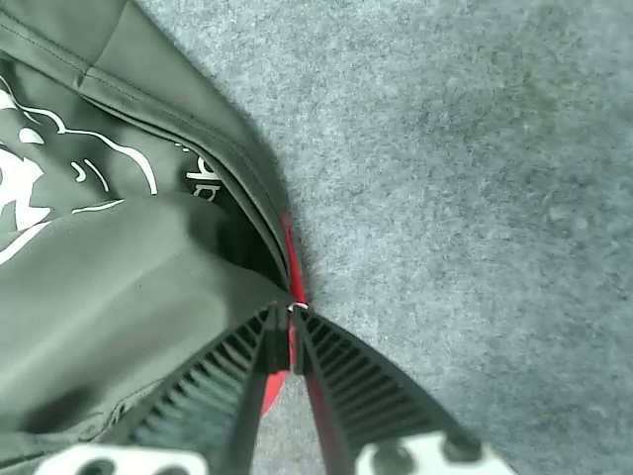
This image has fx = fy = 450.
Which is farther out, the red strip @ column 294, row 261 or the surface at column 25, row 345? I think the red strip @ column 294, row 261.
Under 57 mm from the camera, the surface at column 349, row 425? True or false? false
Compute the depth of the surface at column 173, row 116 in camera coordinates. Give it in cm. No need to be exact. Approximately 23 cm.
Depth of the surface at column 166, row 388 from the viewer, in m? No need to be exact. Around 0.09 m.
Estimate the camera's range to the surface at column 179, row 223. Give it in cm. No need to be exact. Around 19 cm.
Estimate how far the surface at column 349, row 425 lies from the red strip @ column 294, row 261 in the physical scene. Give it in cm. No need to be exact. About 17 cm apart.
